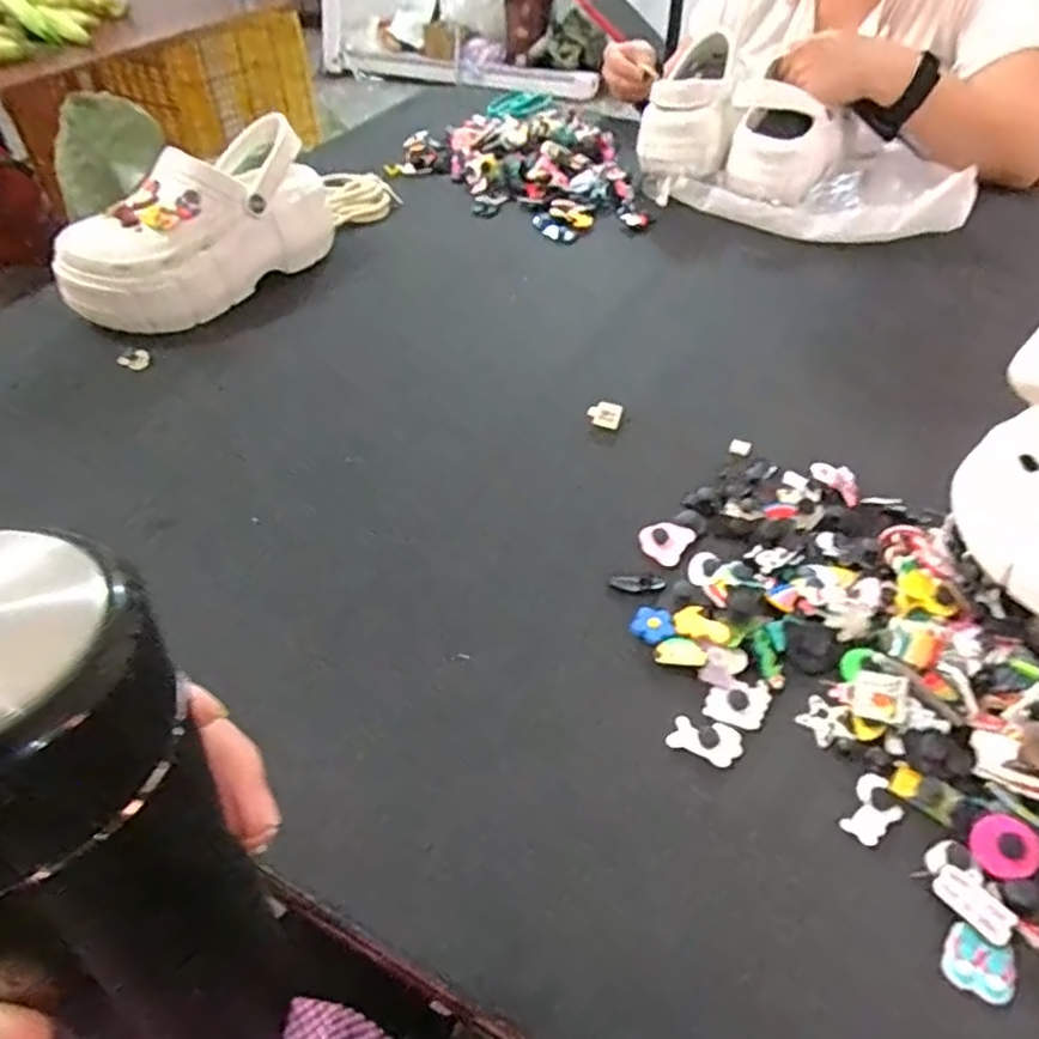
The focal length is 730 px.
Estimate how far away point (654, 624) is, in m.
0.414
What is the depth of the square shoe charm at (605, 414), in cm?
55.3
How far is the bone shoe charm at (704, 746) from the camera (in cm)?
37.0
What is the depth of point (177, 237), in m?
0.607
